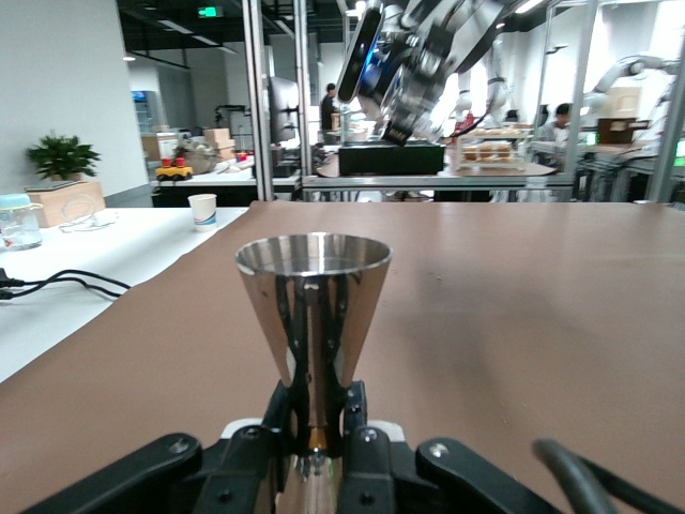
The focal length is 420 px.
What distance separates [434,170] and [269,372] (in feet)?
5.350

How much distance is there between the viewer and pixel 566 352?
0.464 meters

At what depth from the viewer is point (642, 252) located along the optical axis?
0.785 m

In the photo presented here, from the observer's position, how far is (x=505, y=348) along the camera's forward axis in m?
0.474

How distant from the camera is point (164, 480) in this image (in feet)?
0.334

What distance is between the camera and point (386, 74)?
42.3 cm

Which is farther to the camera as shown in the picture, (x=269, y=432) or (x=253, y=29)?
(x=253, y=29)

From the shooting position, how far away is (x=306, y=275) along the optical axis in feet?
0.341

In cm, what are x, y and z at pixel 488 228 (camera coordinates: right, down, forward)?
(33.5, -7.7, 97.1)

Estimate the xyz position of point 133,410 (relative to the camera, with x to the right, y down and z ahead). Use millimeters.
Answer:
(-199, 139, 385)

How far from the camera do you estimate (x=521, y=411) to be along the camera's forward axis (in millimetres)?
373

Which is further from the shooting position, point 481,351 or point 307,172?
point 307,172

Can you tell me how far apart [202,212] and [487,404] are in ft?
2.800

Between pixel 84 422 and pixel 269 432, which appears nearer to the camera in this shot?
pixel 269 432

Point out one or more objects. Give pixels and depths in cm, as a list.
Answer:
- cup (313, 312): 10.8 cm

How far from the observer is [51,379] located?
0.434 metres

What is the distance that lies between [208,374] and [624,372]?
1.429 feet

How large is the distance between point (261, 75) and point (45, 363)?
965 mm
